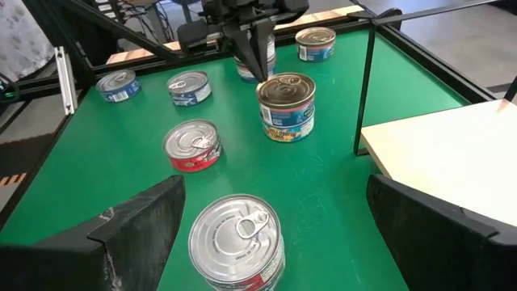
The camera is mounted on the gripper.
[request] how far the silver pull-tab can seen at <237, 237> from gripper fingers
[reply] 148 millimetres.
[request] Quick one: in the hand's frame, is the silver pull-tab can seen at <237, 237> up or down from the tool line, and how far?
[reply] 108 millimetres down.
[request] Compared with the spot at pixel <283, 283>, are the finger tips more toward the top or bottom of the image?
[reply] Top.
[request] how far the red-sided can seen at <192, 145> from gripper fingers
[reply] 296 millimetres.
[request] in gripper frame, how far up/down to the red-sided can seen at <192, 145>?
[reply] 82 millimetres down.
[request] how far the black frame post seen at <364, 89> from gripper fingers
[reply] 227 millimetres.
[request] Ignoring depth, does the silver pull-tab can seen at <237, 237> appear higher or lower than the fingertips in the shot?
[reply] Lower.
